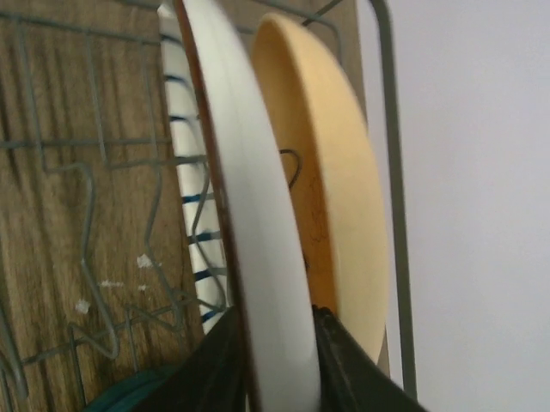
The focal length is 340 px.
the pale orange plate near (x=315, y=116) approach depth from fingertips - 2.7 cm.
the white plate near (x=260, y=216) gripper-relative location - Left by 0.3 cm, up by 4.5 cm and back by 2.0 cm.
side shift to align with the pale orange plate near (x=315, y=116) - Right by 1.0 cm.
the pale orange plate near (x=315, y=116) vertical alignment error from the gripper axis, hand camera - Up by 5.4 cm.
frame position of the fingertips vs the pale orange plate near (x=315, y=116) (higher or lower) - Lower.
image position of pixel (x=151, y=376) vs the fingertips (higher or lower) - Lower.
